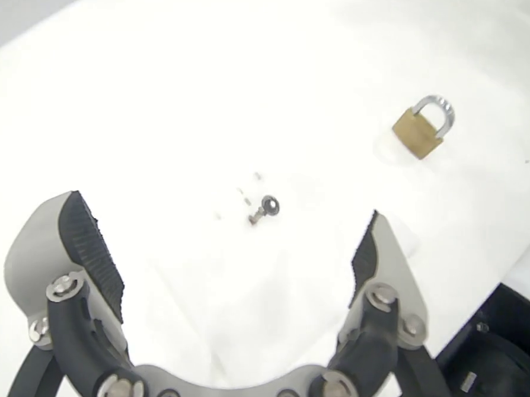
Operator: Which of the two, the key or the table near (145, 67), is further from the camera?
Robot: table
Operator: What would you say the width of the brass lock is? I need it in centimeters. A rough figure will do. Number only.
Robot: 5
